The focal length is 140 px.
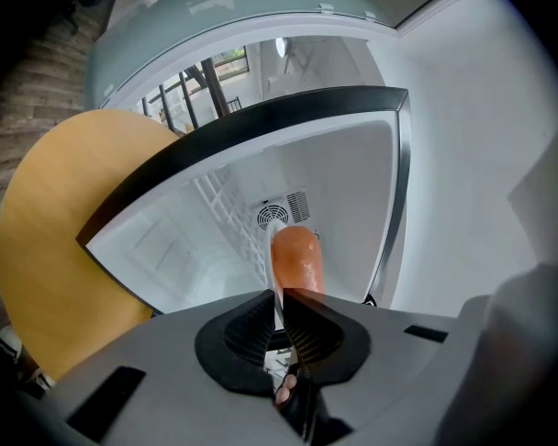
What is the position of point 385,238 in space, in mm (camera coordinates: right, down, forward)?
(146, 21, 164)

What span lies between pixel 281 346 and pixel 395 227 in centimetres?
36.5

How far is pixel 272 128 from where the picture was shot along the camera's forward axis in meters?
0.083

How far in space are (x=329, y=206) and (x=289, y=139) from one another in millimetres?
253

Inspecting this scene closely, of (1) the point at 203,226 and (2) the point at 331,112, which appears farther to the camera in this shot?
(1) the point at 203,226

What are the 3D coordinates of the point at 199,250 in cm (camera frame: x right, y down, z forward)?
(-23.0, 8.2, 36.7)

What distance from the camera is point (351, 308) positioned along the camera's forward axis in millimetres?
68

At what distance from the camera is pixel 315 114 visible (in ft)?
0.266

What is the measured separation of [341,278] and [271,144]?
1.229 feet

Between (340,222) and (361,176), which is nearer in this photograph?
(361,176)

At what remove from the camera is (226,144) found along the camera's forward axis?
0.084 m

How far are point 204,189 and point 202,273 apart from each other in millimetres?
328

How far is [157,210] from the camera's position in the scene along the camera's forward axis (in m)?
0.259

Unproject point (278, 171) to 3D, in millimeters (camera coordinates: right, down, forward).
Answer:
(-1, -117, 300)

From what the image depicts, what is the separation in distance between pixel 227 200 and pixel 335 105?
0.178 metres

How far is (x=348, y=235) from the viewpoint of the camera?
26.4 centimetres

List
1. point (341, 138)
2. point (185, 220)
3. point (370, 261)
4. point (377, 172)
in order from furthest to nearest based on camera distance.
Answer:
point (185, 220) → point (370, 261) → point (341, 138) → point (377, 172)

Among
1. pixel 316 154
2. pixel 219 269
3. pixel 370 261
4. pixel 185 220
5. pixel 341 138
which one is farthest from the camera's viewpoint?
pixel 219 269

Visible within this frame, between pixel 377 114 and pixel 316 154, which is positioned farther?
pixel 316 154

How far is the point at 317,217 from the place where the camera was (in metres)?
0.383

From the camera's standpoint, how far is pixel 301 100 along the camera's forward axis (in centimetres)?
7.5

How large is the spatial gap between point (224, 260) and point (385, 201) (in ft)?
1.412

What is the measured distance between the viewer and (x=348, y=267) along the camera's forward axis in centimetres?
31.1
